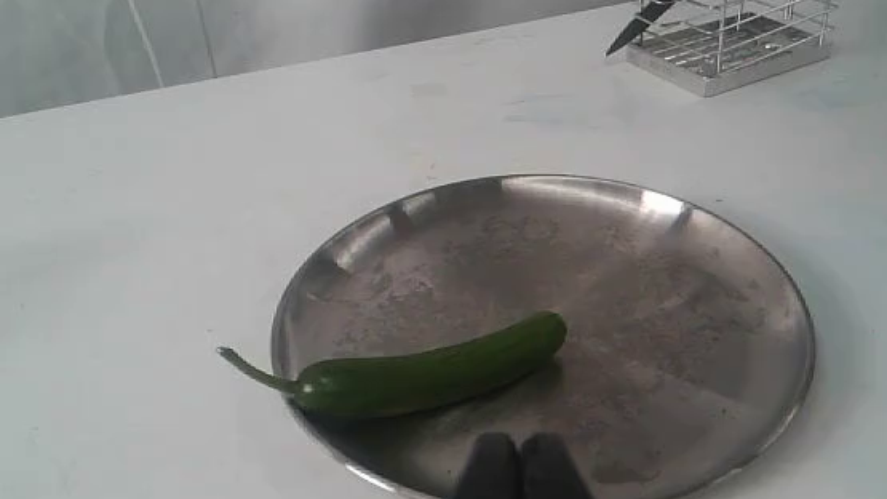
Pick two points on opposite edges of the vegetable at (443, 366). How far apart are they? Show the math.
Actual size ≈ 12.6 cm
Edges: (270, 387), (554, 354)
Apparent size = sqrt((554 - 270)^2 + (387 - 354)^2) = 286 px
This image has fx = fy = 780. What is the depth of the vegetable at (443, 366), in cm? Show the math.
Distance = focal length * actual size / apparent size = 780 * 12.6 / 286 = 34.4 cm
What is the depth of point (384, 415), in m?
0.335
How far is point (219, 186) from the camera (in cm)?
52.7
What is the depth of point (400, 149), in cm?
57.1
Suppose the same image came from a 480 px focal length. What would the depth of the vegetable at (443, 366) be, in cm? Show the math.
Distance = focal length * actual size / apparent size = 480 * 12.6 / 286 = 21.1 cm
